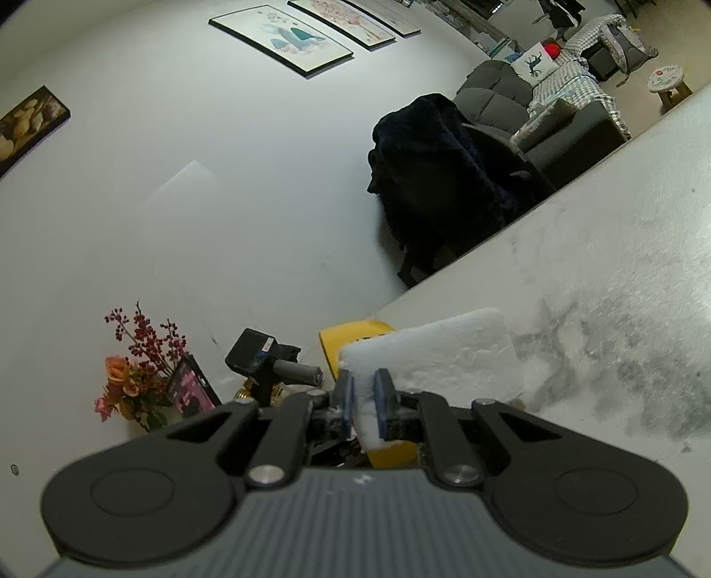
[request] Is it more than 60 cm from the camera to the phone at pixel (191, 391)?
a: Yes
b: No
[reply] b: No
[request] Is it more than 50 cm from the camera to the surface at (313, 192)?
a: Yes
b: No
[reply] a: Yes
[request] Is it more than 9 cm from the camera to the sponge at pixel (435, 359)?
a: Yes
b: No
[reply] a: Yes
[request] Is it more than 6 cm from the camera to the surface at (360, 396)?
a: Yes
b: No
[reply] a: Yes
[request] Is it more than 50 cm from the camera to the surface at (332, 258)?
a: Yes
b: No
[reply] a: Yes
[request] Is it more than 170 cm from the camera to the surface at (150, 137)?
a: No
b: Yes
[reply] a: No
